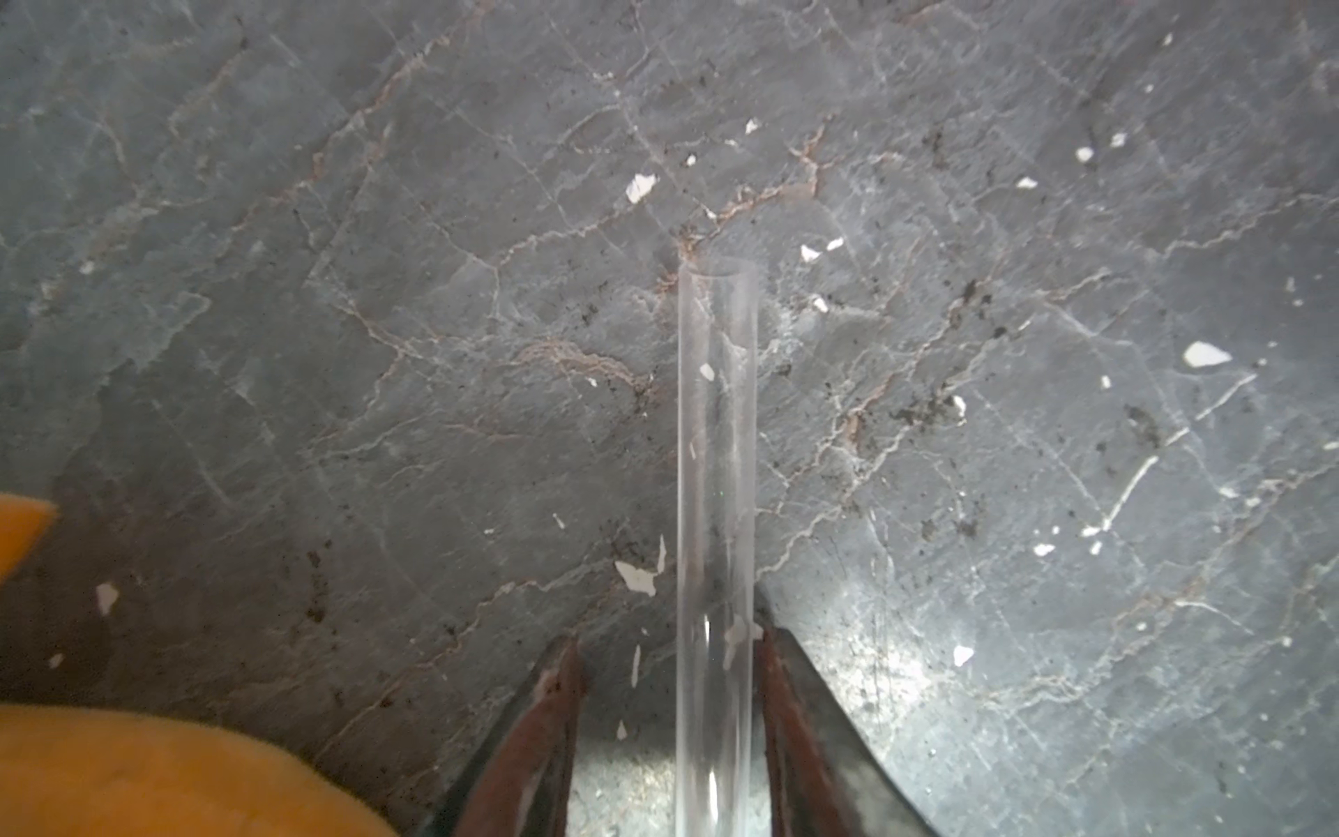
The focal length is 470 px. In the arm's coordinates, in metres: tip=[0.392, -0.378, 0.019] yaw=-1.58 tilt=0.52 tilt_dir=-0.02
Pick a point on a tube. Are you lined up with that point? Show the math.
Tube: at (718, 283)
Going straight down, the gripper lands at: (669, 660)
Gap right in the picture ~ 0.010 m
Gap up in the picture ~ 0.073 m
Picture right, in the arm's axes = (cos(yaw), sin(yaw)) = (cos(-1.58), sin(-1.58)) = (-0.009, -1.000)
Picture up, in the arm's axes = (-sin(yaw), cos(yaw)) = (1.000, -0.009)
Move = gap right * picture right + gap up * picture up = 0.010 * (-0.009, -1.000) + 0.073 * (1.000, -0.009) = (0.073, -0.011) m
Goal = tip + move = (0.392, -0.378) + (0.073, -0.011) = (0.465, -0.389) m
Distance to move = sqrt(0.073**2 + (-0.011)**2) = 0.074 m
Lined up (within 0.02 m)? 0.074 >= 0.02, so no
